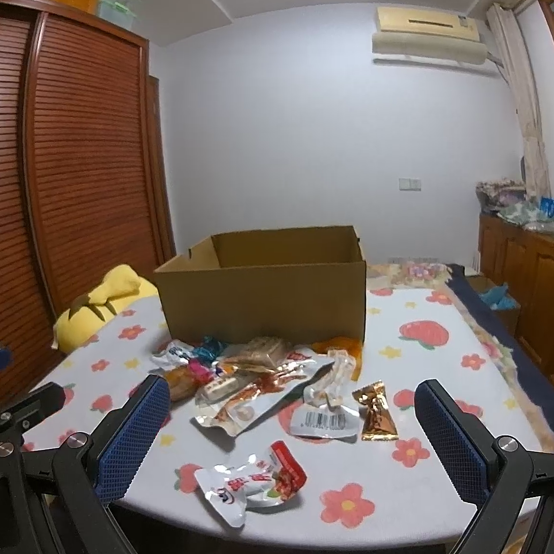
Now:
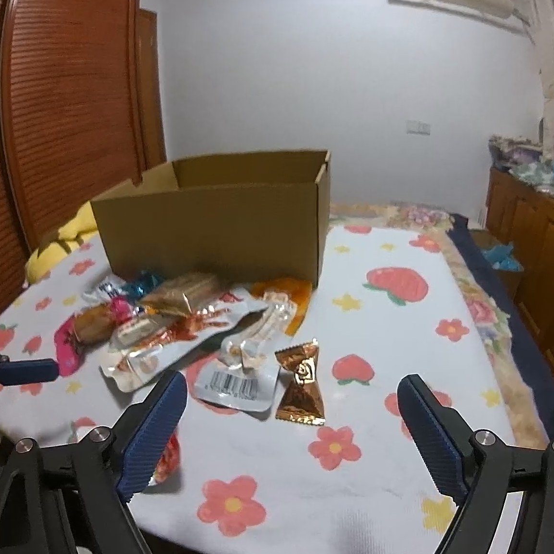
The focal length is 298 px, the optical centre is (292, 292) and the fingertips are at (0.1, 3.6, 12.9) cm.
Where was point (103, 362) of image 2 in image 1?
[196, 415]
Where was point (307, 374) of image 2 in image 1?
[381, 404]
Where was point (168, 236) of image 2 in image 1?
[236, 306]
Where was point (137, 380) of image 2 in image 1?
[237, 426]
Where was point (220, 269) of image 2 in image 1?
[281, 333]
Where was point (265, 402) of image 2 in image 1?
[353, 429]
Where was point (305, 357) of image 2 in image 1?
[376, 393]
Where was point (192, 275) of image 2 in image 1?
[261, 339]
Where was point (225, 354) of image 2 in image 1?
[311, 399]
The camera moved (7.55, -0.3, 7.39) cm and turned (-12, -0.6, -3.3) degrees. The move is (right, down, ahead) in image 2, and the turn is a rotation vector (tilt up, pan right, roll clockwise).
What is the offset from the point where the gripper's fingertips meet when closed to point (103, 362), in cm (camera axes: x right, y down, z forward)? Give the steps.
Match in image 1: (196, 415)
Lens distortion: too large to triangulate
Estimated depth: about 24.1 cm
Right of the camera: about -18.4 cm
Down from the camera: about 6.8 cm
From the fingertips = (right, down, depth) - fingertips = (-18.4, 6.8, 24.1) - (0.1, 3.6, 12.9) = (-18.5, 3.2, 11.2) cm
Between the fingers? no
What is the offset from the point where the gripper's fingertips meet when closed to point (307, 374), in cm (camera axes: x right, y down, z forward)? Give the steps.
Match in image 1: (381, 404)
Lens distortion: too large to triangulate
Estimated depth: about 21.6 cm
Right of the camera: about 1.1 cm
Down from the camera: about 6.1 cm
From the fingertips = (right, down, depth) - fingertips = (1.1, 6.1, 21.6) - (0.1, 3.6, 12.9) = (1.0, 2.5, 8.7) cm
Between the fingers? no
